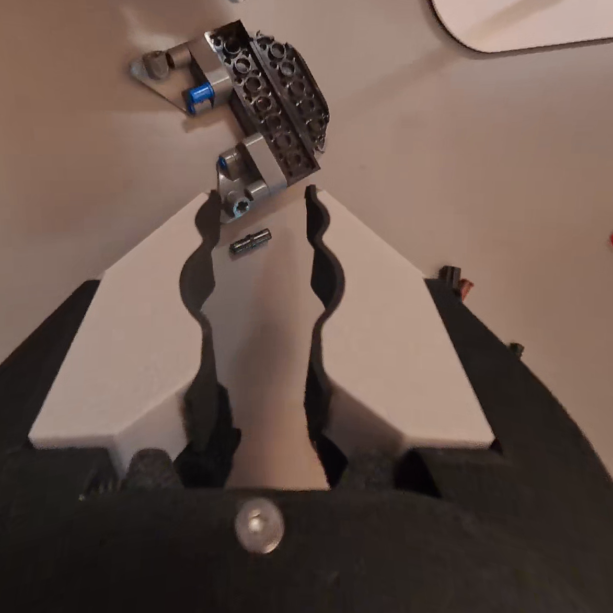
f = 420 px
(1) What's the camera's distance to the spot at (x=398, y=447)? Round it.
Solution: The spot at (x=398, y=447) lies at roughly 7cm from the camera.
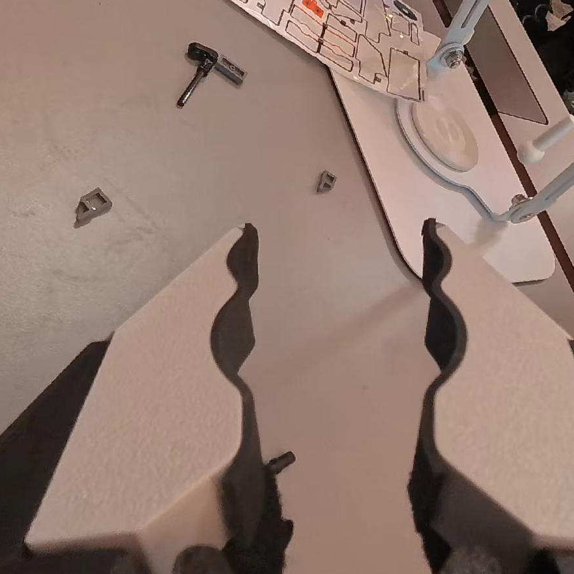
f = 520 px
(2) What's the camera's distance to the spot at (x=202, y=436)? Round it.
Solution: The spot at (x=202, y=436) lies at roughly 8cm from the camera.
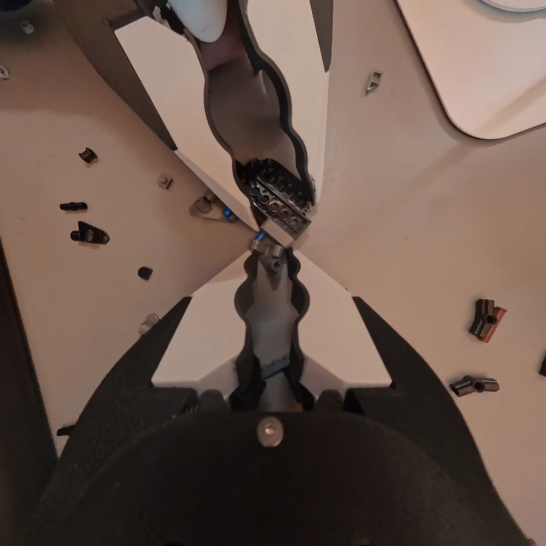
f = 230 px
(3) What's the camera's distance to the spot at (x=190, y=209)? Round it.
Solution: The spot at (x=190, y=209) lies at roughly 16cm from the camera.
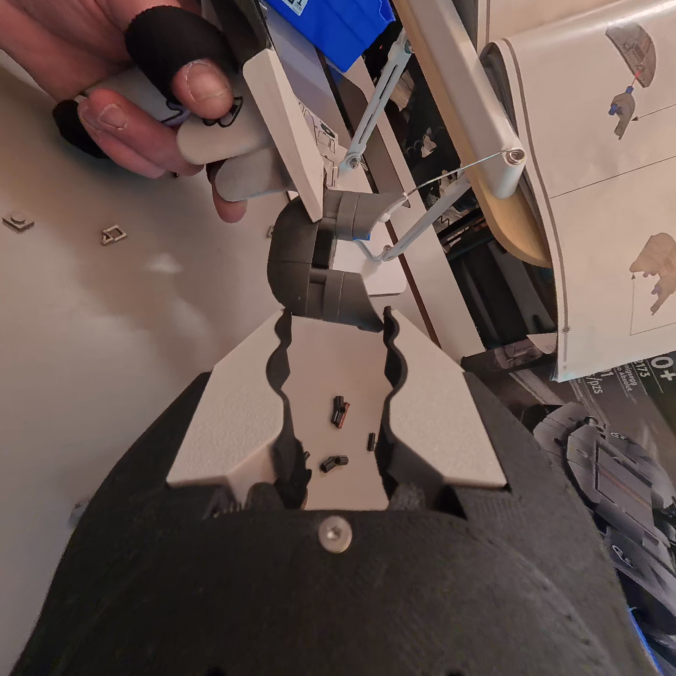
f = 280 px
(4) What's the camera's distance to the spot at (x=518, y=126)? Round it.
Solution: The spot at (x=518, y=126) lies at roughly 18cm from the camera.
